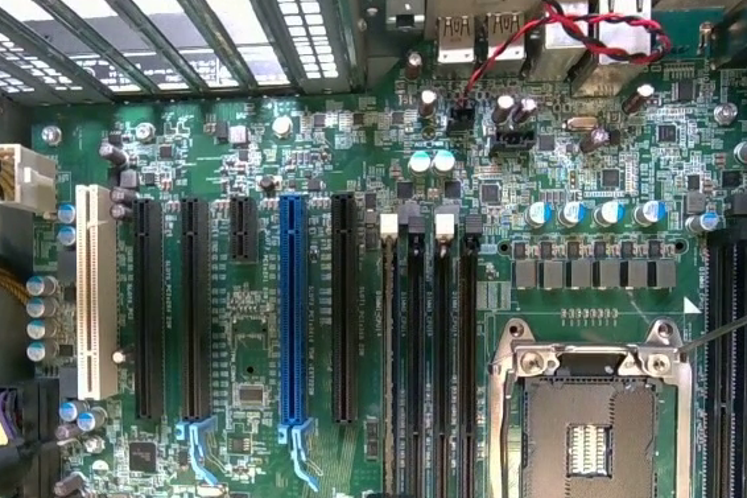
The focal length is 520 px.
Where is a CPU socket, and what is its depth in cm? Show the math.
Location: (590, 447)
Opposite edges: (488, 455), (692, 455)
Size in the image = 692 − 488 = 204 px
Actual size ≈ 7.8 cm
Depth = focal length × actual size ÷ size in the image = 520 × 7.8 ÷ 204 = 19.9 cm
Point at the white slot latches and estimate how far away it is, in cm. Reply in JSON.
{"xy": [388, 226], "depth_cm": 19.2}
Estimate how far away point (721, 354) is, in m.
0.195
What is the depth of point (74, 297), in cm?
22.1
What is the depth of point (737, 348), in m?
0.196
